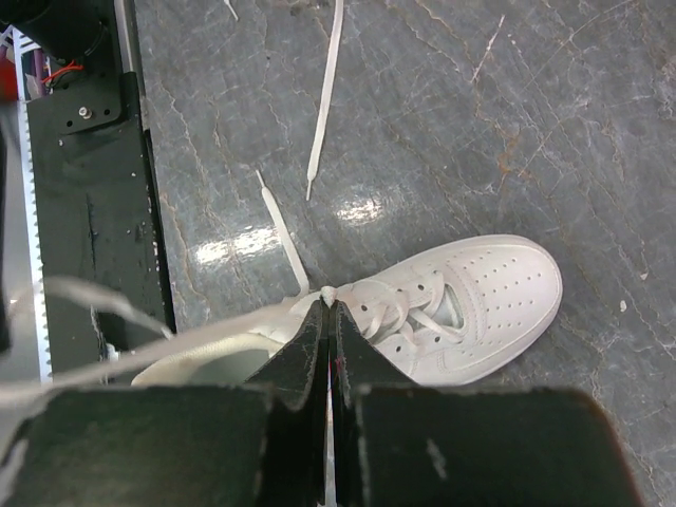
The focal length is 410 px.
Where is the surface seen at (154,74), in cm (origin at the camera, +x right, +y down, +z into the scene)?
(-17.5, -17.4, 39.6)

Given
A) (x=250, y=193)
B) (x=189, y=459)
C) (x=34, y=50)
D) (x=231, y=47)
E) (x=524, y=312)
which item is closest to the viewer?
(x=189, y=459)

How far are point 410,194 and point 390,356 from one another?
146mm

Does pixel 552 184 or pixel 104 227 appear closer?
pixel 552 184

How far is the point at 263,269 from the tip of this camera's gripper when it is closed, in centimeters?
20.9

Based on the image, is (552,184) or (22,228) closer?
(552,184)

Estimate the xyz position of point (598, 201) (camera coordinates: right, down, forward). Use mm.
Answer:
(202, -41, 315)

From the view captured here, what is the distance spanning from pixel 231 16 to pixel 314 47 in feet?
0.30

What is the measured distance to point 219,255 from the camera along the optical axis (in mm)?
358

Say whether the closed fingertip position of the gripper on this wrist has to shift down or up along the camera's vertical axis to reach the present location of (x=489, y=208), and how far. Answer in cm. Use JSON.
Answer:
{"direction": "up", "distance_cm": 5.7}

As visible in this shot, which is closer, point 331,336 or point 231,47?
point 331,336

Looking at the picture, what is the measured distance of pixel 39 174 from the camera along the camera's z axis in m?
0.40

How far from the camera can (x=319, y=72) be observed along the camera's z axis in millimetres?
368

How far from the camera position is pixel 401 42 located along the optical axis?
1.179 ft

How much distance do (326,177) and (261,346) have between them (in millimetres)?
169

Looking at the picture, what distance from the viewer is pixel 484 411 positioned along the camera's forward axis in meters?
0.03

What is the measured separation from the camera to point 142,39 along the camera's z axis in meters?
0.40

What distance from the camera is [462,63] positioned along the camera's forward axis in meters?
0.35

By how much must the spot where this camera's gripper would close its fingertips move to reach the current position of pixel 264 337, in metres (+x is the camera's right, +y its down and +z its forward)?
(-0.039, 0.026, 0.085)

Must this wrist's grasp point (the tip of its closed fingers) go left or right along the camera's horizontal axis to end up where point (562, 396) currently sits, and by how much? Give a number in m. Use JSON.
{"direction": "right", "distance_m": 0.021}

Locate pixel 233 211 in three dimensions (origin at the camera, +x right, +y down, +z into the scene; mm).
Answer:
(-89, -37, 361)

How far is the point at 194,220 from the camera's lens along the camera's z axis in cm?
36.7

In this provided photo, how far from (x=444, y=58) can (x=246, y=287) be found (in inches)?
10.15

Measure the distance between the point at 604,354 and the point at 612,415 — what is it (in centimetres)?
4.3

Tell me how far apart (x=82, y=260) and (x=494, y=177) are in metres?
0.37

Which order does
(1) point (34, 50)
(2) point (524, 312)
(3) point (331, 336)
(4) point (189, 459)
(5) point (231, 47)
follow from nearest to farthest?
(4) point (189, 459) → (3) point (331, 336) → (2) point (524, 312) → (5) point (231, 47) → (1) point (34, 50)

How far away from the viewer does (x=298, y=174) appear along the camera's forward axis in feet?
1.17
